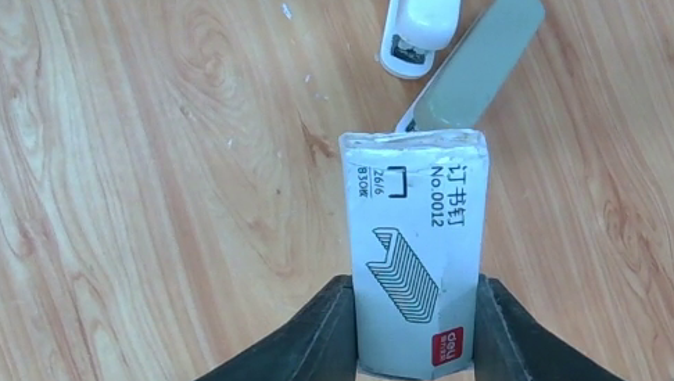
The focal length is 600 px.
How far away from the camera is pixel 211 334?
30.1 cm

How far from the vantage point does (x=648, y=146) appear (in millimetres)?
351

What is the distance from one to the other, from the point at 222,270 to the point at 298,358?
0.22 m

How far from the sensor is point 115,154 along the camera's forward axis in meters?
0.31

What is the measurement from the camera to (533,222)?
333mm

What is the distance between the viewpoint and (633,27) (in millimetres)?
361

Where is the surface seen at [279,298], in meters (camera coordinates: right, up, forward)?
(-0.028, -0.055, 0.307)

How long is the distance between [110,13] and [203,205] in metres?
0.11

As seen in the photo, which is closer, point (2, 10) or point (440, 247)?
point (440, 247)

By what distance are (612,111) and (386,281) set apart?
281 mm

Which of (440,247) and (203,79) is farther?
(203,79)

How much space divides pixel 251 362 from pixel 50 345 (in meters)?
0.24

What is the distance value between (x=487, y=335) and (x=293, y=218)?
0.21 metres

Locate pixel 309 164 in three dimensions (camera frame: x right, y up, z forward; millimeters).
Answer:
(-13, 13, 320)

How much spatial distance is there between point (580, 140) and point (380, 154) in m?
0.26

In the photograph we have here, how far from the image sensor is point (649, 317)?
33.4cm

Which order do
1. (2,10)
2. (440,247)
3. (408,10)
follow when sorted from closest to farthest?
(440,247) → (408,10) → (2,10)

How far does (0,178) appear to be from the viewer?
29.9cm

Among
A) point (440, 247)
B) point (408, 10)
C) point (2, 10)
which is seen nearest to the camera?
point (440, 247)

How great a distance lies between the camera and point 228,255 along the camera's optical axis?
307 mm

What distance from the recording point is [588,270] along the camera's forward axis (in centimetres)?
33.3

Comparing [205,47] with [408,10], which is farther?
[205,47]

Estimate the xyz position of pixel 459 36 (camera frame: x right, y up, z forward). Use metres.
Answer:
(0.072, 0.088, 0.341)
